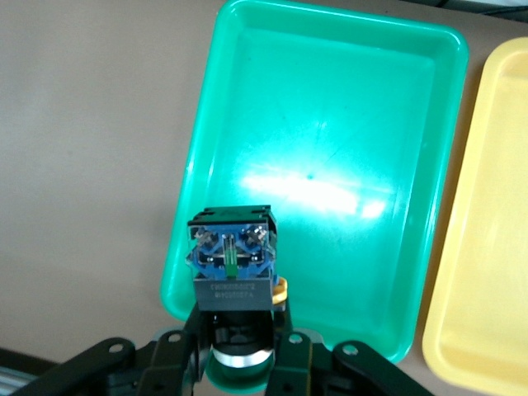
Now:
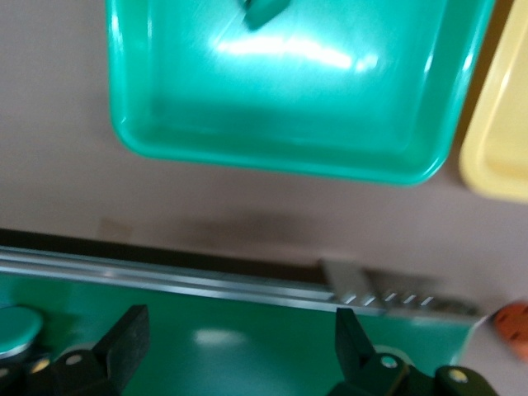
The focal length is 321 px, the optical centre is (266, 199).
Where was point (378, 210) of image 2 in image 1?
hidden
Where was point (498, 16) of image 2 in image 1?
[436, 247]
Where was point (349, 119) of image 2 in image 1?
[336, 303]
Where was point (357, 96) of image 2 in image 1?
[342, 287]
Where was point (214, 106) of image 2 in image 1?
hidden
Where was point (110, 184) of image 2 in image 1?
[147, 334]
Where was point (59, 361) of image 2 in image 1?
on the gripper
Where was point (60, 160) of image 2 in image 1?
[114, 311]
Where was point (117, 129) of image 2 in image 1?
[164, 297]
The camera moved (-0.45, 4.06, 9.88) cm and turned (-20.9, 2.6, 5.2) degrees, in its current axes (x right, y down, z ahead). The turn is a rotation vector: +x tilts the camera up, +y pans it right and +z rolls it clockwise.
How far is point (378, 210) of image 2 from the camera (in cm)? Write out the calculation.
In image 1: hidden, so can't triangulate
Estimated depth ≈ 28.0 cm
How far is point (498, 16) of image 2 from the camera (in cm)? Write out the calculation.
In image 1: (436, 247)
Lens distortion: small
Without the rotation = (436, 247) rotated by (20.9, -2.6, -5.2) degrees = (419, 114)
Parallax in y = 114 − 16 = 98 px
Pixels from centre = 114 − 199 = -85 px
Depth = (focal length × move down − pixels from centre × move ahead) / parallax = (321 × 4.06 − (-85) × 9.88) / 98 = (1303.26 − (-839.8)) / 98 = 2143.06 / 98 = 21.9 cm
